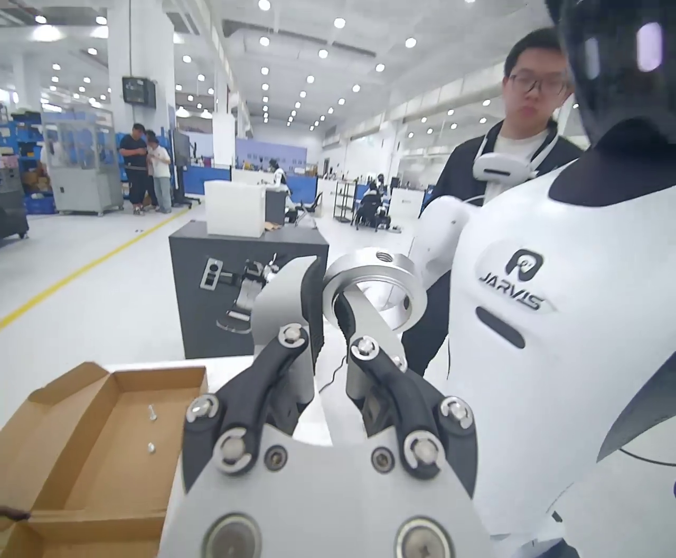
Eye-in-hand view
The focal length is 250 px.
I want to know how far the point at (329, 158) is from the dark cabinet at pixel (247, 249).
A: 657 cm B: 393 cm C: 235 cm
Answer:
A: 657 cm
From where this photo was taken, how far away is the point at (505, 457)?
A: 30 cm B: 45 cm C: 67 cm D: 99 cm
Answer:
A: 30 cm
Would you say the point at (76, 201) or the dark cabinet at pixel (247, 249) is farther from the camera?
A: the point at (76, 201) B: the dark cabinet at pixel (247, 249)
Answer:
A: the point at (76, 201)
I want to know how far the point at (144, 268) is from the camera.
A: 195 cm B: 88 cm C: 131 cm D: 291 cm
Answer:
D: 291 cm
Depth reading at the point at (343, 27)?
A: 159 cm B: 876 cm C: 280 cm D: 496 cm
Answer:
D: 496 cm
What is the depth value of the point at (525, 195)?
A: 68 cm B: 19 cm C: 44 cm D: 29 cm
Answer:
D: 29 cm
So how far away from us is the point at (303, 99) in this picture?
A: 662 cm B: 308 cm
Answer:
A: 662 cm
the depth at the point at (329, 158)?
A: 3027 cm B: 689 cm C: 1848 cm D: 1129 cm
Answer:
B: 689 cm
